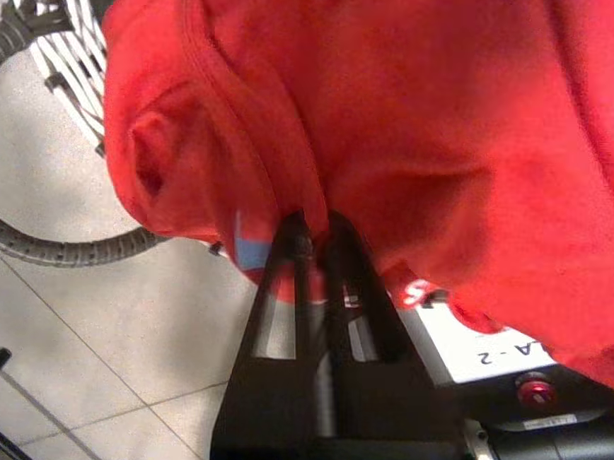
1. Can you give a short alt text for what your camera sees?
A black gripper reaches toward a large piece of bright red fabric above a pale tiled floor.
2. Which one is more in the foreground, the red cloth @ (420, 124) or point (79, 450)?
the red cloth @ (420, 124)
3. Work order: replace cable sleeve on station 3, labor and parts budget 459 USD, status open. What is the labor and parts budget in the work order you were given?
The labor and parts budget is 459 USD.
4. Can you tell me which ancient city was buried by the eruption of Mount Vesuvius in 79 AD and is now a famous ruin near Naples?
Pompeii
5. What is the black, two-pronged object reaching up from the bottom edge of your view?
It looks like the gripper, with its two fingers reaching forward.
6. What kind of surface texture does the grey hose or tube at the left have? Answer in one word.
Ridged
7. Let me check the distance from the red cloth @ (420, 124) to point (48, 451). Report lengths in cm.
roughly 128.4 centimetres
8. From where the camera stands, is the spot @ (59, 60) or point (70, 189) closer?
the spot @ (59, 60)
